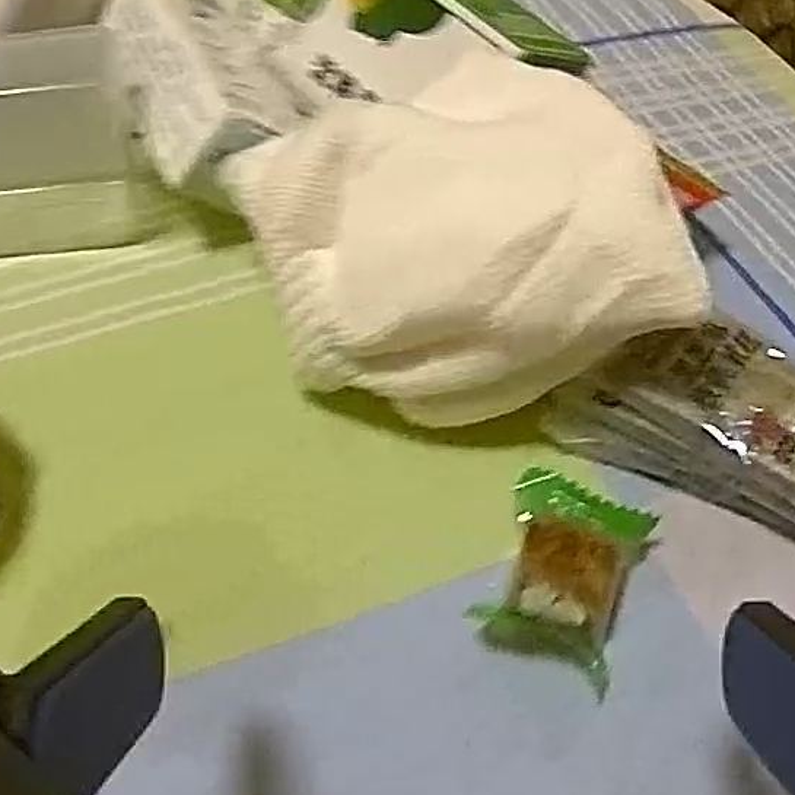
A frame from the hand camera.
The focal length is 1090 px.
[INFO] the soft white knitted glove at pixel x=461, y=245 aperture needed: 9.7cm
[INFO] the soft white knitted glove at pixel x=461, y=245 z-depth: 24.5cm
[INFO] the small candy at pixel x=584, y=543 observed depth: 22.9cm
